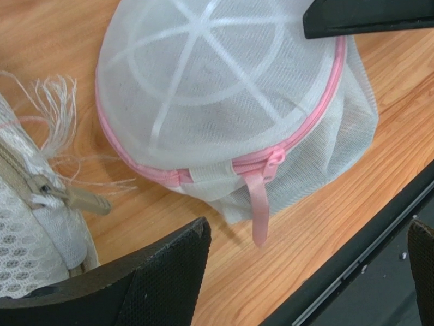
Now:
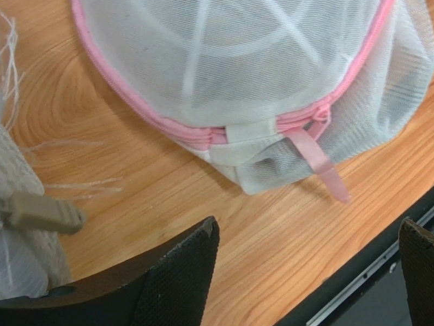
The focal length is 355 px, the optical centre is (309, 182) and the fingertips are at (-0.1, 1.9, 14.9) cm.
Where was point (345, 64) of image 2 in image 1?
[298, 114]
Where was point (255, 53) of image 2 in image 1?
[216, 103]
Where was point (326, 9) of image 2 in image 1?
[281, 69]
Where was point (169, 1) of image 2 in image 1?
[156, 65]
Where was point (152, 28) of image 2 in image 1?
[139, 84]
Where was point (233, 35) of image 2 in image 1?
[198, 89]
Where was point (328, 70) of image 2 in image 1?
[281, 119]
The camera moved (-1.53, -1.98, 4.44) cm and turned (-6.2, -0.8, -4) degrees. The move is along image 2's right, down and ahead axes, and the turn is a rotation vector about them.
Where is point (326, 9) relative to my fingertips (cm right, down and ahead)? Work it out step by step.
In image 1: (281, 69)
Lens distortion: small
Corrected for the turn = (281, 69) rotated by (6.2, 0.8, 4) degrees = (295, 24)
Parallax in x = 295 - 326 = -31 px
Pixels from centre = 295 - 309 = -14 px
Depth = (focal length * move right - pixels from centre * move ahead) / parallax = (355 * (-1.53) - (-14) * 4.44) / (-31) = (-543.15 - (-62.16)) / (-31) = -480.99 / (-31) = 15.5 cm
Right of the camera = (x - centre x) * depth / focal length = (326 - 309) * 15.5 / 355 = 0.7 cm
Down from the camera = (y - centre y) * depth / focal length = (9 - 182) * 15.5 / 355 = -7.6 cm
Offset = (right, down, depth) - fingertips = (0.7, -7.6, 15.5) - (-0.1, 1.9, 14.9) = (0.8, -9.5, 0.6) cm
Would closing now pinch that exact spot? no
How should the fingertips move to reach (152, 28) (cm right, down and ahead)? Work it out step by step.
In image 1: (139, 84)
Lens distortion: small
Corrected for the turn = (139, 84) rotated by (6.2, 0.8, 4) degrees = (147, 30)
Parallax in x = 147 - 152 = -5 px, too small to triangulate
Estimated depth: about 15.5 cm
Right of the camera = (x - centre x) * depth / focal length = (152 - 309) * 15.5 / 355 = -6.9 cm
Down from the camera = (y - centre y) * depth / focal length = (28 - 182) * 15.5 / 355 = -6.7 cm
Offset = (right, down, depth) - fingertips = (-6.9, -6.7, 15.5) - (-0.1, 1.9, 14.9) = (-6.8, -8.6, 0.6) cm
Would closing now pinch that exact spot? no
